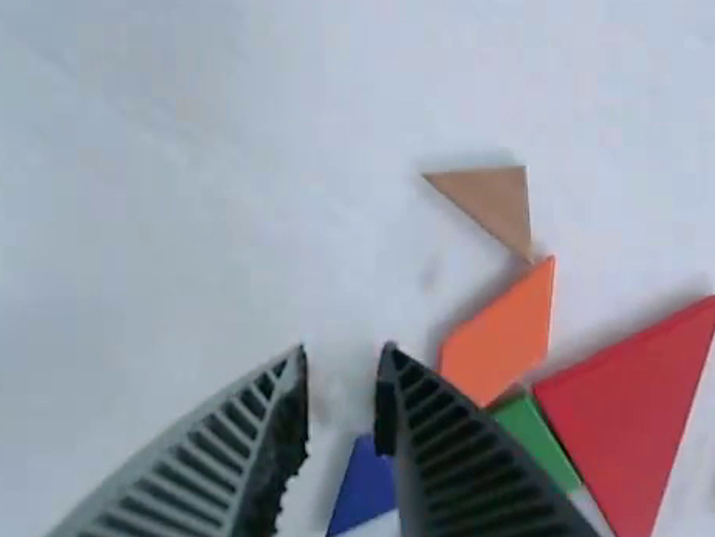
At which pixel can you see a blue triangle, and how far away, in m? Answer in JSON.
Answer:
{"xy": [362, 486], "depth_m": 0.238}

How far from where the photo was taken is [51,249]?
0.780ft

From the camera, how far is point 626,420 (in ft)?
0.736

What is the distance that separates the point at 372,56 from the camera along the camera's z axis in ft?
0.750

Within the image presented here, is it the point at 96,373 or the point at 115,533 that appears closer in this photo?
the point at 115,533

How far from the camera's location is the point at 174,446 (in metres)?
0.102

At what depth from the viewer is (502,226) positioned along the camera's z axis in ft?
0.744

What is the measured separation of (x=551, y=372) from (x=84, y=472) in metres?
0.163

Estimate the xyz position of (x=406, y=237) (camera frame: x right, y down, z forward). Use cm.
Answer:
(1.6, -1.0, 22.9)

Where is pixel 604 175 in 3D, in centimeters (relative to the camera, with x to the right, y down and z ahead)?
(7.7, -2.9, 22.3)

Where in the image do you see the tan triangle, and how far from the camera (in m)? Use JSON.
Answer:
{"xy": [489, 200], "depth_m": 0.227}

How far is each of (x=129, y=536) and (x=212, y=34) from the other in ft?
0.591

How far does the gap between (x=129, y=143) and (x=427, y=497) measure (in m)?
0.176

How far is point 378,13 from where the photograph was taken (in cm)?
22.7

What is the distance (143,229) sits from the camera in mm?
235

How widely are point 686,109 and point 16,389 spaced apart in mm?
241

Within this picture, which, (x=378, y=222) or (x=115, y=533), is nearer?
(x=115, y=533)

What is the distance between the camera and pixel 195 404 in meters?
0.241

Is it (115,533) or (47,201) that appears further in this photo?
(47,201)
